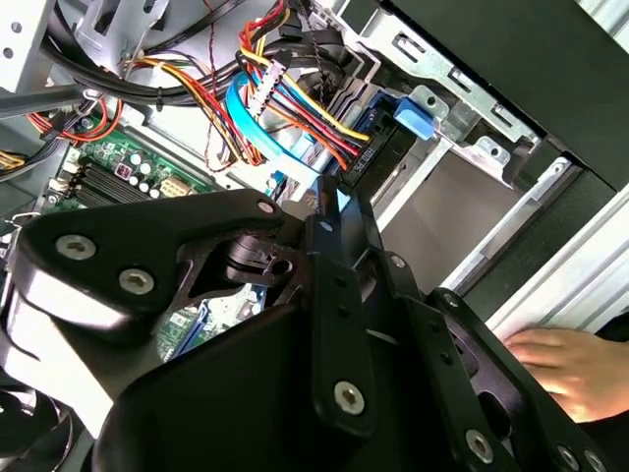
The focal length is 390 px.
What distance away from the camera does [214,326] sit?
36.7 centimetres

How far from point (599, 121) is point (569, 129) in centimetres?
1.1

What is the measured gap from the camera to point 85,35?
0.746 feet

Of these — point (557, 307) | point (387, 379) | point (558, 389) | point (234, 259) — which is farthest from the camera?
point (557, 307)

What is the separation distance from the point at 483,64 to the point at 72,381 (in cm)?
15.0

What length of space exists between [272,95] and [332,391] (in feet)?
0.384

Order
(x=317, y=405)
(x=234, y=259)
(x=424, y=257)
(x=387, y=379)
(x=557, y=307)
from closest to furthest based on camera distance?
(x=317, y=405)
(x=387, y=379)
(x=234, y=259)
(x=424, y=257)
(x=557, y=307)

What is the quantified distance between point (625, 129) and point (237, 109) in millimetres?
149

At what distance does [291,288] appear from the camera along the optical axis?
0.354ft

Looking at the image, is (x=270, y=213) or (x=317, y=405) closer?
(x=317, y=405)

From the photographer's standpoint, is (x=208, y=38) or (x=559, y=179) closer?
(x=559, y=179)

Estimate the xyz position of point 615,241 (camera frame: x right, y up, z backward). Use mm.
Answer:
(283, -7, -360)

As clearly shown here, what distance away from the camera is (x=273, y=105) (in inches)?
5.98

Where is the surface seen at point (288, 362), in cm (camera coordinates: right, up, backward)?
(-0.5, -2.6, -7.7)

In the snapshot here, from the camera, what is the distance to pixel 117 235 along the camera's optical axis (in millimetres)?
77

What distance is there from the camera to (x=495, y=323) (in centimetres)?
39.7

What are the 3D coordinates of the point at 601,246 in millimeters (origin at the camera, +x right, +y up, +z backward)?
(272, -12, -362)

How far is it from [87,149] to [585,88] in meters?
0.315

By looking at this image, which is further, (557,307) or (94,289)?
(557,307)

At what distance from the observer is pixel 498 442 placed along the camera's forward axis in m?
0.071

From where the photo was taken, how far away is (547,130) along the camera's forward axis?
14.6cm

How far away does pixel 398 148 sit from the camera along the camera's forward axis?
0.545 feet

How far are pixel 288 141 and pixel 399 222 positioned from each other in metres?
0.110
